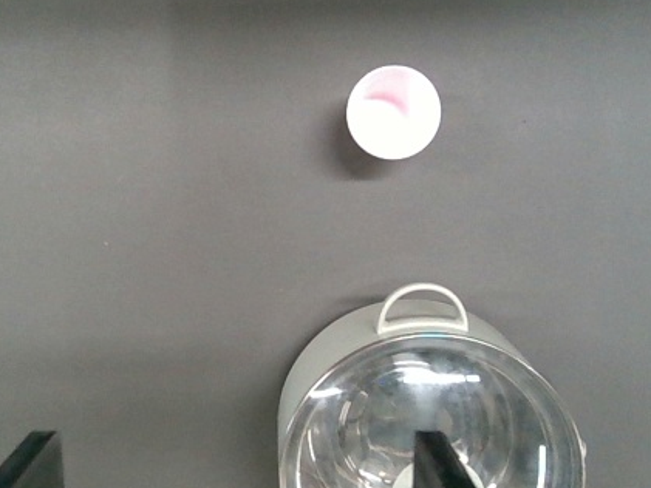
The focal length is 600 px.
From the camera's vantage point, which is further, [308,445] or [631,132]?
[631,132]

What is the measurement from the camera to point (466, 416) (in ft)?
1.933

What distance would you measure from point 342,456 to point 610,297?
30.4cm

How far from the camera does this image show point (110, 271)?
1.908ft

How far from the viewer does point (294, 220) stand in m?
0.587

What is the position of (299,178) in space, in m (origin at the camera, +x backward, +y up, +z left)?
(-0.583, 0.064, 0.027)

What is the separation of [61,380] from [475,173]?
1.525 ft

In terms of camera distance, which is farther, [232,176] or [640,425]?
[640,425]

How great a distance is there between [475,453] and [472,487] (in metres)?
0.491

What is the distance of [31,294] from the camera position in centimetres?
57.9

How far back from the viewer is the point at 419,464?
143 millimetres

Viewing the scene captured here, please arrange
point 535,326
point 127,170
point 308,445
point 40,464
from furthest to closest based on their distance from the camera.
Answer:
point 535,326, point 127,170, point 308,445, point 40,464

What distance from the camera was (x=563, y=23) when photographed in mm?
584

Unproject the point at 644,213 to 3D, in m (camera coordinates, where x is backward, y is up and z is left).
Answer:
(-0.607, 0.029, -0.305)

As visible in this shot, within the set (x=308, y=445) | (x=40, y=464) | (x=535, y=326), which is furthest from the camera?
(x=535, y=326)

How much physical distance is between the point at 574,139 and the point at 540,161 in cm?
3.8

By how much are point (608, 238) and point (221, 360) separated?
398mm

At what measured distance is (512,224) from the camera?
1.971 feet

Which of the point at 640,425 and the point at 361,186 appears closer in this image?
the point at 361,186

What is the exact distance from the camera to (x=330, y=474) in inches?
21.99

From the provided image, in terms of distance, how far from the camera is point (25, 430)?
0.594 meters

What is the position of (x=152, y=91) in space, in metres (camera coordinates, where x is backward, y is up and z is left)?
(-0.565, 0.148, 0.168)

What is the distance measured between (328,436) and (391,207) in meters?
0.225
